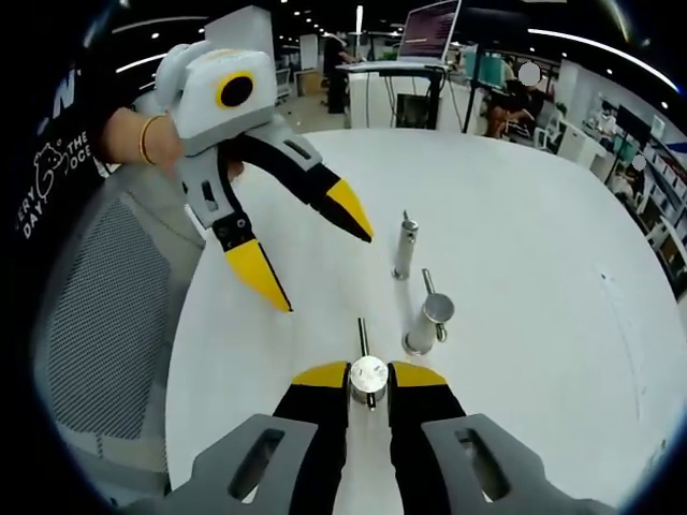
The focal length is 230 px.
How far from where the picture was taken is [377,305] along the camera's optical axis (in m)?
0.20

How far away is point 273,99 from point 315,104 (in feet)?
14.45

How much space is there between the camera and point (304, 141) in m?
0.16

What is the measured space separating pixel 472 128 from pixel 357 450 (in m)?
2.23

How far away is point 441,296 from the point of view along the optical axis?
129 millimetres

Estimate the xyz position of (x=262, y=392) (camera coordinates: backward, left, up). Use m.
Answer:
(-0.149, 0.076, -0.104)

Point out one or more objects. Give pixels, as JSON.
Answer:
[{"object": "thin cotter pin", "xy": [362, 336]}]

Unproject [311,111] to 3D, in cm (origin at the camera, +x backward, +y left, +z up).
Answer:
(-312.5, 76.6, 250.7)

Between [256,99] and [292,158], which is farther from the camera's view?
[292,158]

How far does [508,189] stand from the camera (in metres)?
0.32

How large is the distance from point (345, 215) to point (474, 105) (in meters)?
2.09

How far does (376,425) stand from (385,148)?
434 mm

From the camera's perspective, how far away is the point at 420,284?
0.21m

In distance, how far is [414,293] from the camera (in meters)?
0.20

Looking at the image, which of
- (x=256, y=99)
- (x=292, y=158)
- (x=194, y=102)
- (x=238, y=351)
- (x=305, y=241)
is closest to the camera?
(x=194, y=102)

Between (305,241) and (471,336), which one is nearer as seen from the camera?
(471,336)

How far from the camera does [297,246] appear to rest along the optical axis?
245 millimetres

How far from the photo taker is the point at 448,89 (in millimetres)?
1386
